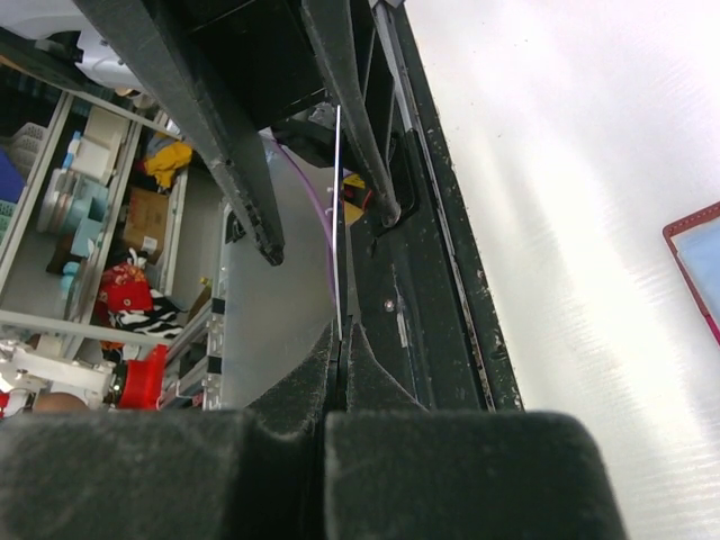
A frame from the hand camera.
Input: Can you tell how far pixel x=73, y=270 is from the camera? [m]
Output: About 2.05 metres from the camera.
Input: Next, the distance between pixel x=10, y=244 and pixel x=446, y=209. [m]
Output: About 2.16 metres, straight-line.
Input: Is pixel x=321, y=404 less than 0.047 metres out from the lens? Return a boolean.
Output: false
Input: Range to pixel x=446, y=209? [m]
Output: It's 0.42 metres away.
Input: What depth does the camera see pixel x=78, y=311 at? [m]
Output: Maybe 1.89 metres.
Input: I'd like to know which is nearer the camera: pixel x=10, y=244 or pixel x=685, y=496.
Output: Pixel x=685, y=496 is closer.
